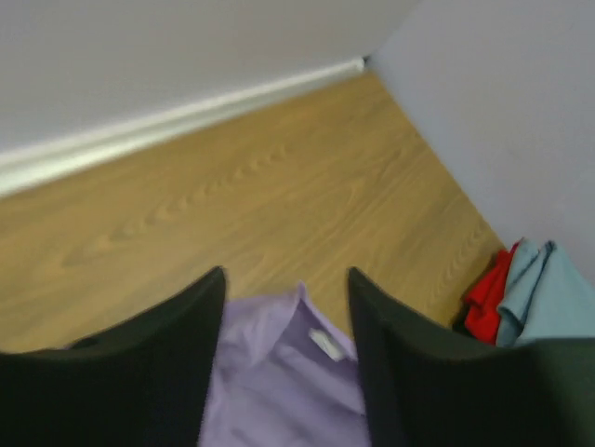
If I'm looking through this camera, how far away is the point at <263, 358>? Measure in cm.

29.6 centimeters.

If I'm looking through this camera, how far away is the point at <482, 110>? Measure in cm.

Its depth is about 53.6 centimeters.

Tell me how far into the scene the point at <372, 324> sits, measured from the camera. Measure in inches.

The point at <372, 324> sits about 4.0 inches away.

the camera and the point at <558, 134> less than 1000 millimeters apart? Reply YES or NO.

YES.

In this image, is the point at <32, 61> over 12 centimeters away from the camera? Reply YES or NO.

YES.

